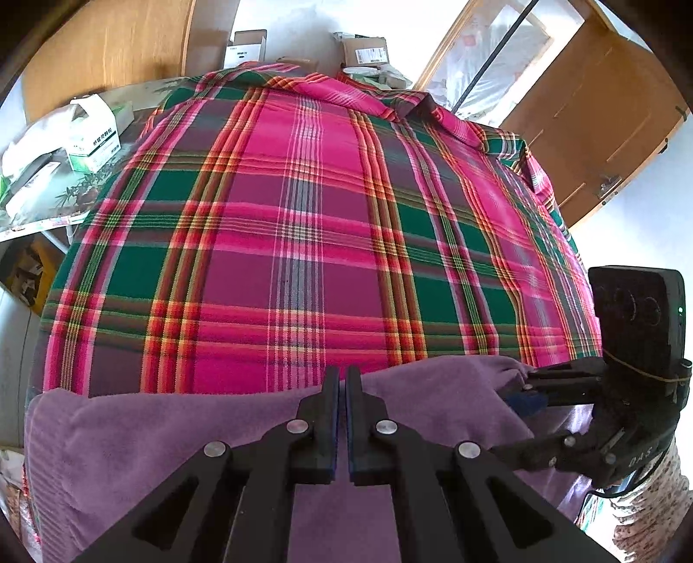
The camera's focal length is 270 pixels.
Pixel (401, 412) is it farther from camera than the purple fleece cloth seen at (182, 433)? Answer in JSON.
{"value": true}

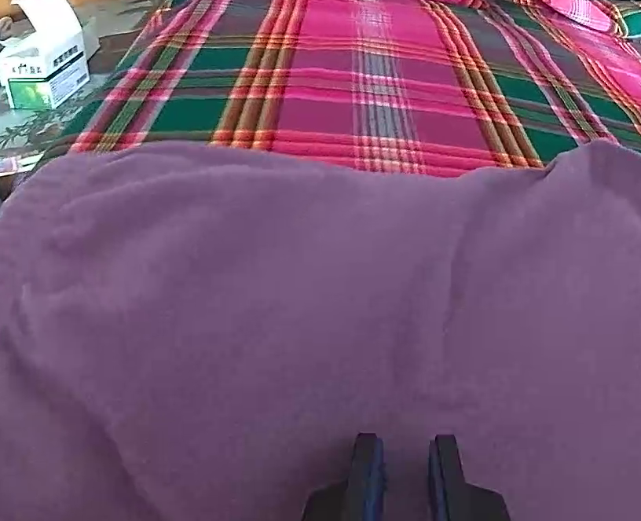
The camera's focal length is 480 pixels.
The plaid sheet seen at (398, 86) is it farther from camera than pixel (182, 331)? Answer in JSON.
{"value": true}

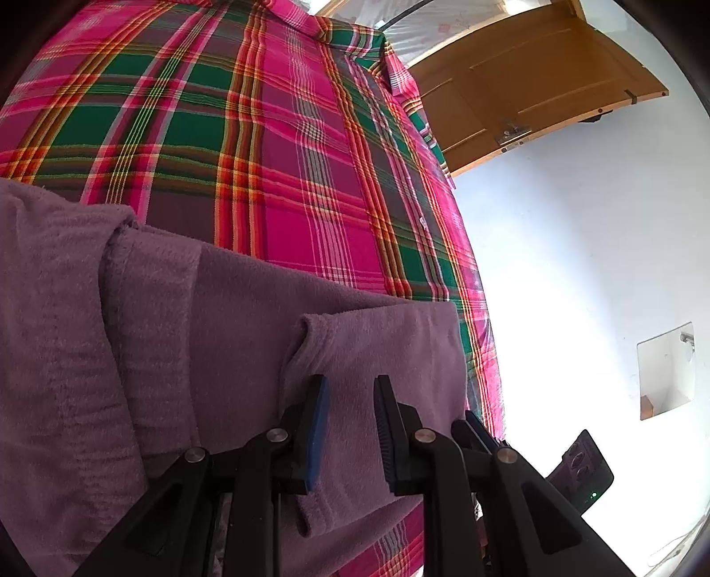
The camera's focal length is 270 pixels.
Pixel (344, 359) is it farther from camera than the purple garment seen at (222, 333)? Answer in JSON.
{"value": true}

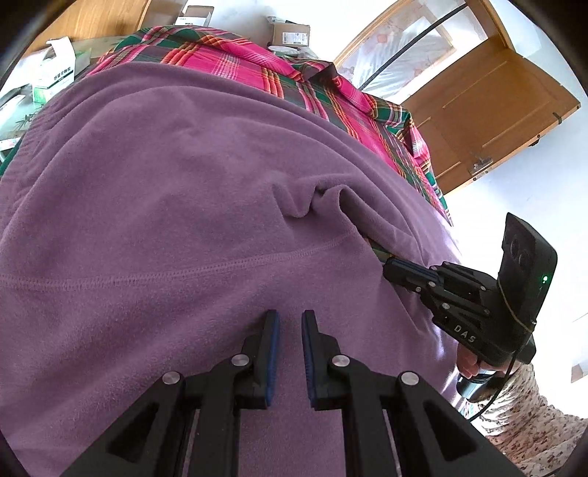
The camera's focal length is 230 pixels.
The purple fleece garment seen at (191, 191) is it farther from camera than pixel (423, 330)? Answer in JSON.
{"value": false}

